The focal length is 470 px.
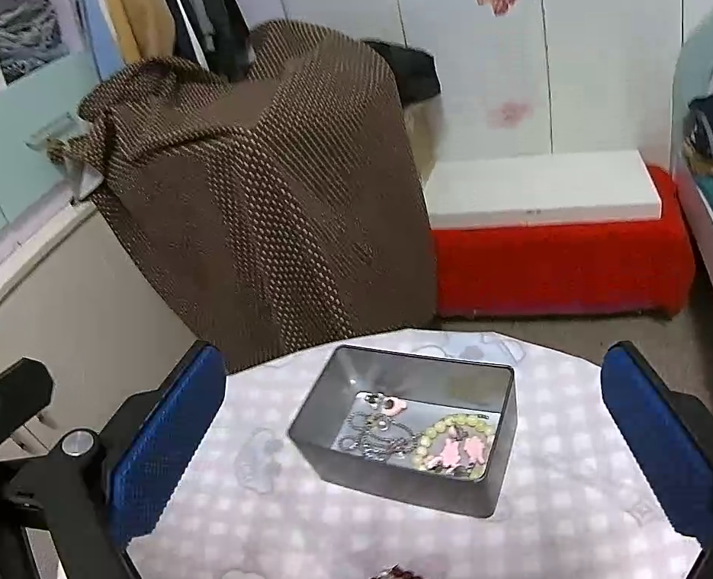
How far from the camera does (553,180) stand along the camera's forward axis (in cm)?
116.2

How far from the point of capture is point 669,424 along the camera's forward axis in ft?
0.237

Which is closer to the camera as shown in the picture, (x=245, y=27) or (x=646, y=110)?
(x=646, y=110)

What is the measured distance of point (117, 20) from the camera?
83.8 cm

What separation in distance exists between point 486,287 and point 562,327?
271 mm

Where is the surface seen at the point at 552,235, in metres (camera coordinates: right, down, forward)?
(0.474, -0.122, 1.070)

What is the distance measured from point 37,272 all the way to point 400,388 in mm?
739

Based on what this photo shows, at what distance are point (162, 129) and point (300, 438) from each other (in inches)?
26.18

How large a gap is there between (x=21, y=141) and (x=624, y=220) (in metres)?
1.380

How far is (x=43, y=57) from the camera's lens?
0.796m

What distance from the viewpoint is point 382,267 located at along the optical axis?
98.1cm

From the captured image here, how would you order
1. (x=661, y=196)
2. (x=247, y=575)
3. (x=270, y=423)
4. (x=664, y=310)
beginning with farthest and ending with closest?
(x=664, y=310) > (x=661, y=196) > (x=270, y=423) > (x=247, y=575)

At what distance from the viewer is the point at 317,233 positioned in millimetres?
754

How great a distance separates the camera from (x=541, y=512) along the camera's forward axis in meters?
0.292

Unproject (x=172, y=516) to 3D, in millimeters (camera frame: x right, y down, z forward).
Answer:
(-167, 208, 365)

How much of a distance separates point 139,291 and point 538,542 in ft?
3.132

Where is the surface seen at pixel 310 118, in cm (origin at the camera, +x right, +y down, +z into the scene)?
(-8.1, -28.5, 75.6)

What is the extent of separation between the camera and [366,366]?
15.26 inches

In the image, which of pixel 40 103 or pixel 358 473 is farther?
pixel 40 103

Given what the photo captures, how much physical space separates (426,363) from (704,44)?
1.220 metres

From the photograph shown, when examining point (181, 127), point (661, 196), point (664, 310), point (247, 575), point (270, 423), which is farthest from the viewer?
point (664, 310)

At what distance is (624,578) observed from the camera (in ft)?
0.757

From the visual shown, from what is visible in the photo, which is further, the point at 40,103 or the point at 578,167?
the point at 578,167
